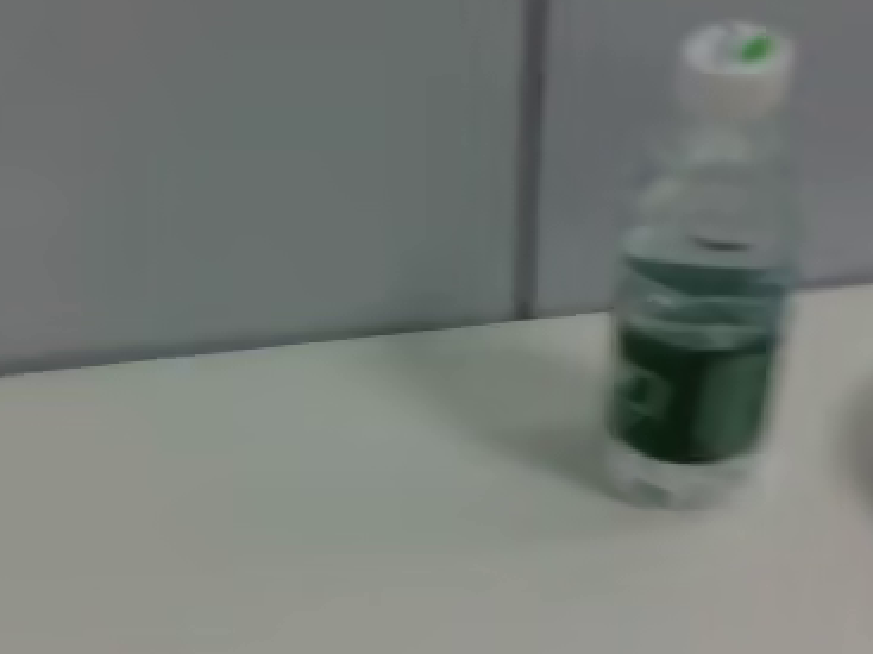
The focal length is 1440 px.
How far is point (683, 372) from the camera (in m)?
0.473
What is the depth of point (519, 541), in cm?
49.3
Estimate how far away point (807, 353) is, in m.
0.577
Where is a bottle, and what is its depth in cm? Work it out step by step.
Location: (700, 277)
Edge pixels: (673, 502), (741, 22)
Apparent size = sqrt((741 - 673)^2 + (502 - 22)^2) = 485 px
Actual size ≈ 16.5 cm
Depth = focal length * actual size / apparent size = 1440 * 16.5 / 485 = 49.0 cm
